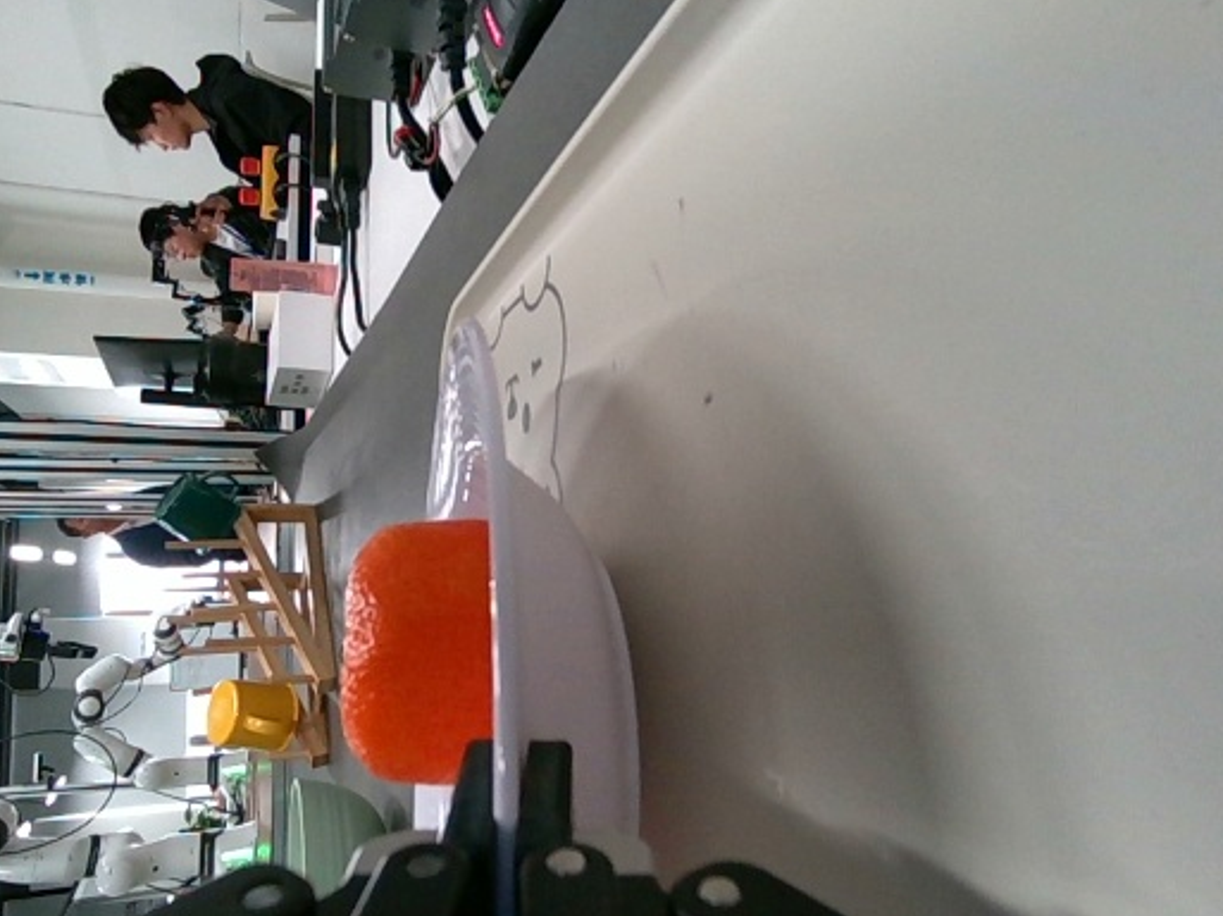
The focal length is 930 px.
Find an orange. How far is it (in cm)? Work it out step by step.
Pixel: (418, 704)
Endpoints: (417, 523), (417, 781)
Span in the image = 781 - 523 = 258 px
Actual span ≈ 5.6 cm
Distance from the camera = focal length × actual span / span in the image = 930 × 5.6 / 258 = 20.2 cm
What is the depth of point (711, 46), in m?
0.203
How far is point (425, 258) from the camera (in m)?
0.534
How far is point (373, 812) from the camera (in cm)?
56.4
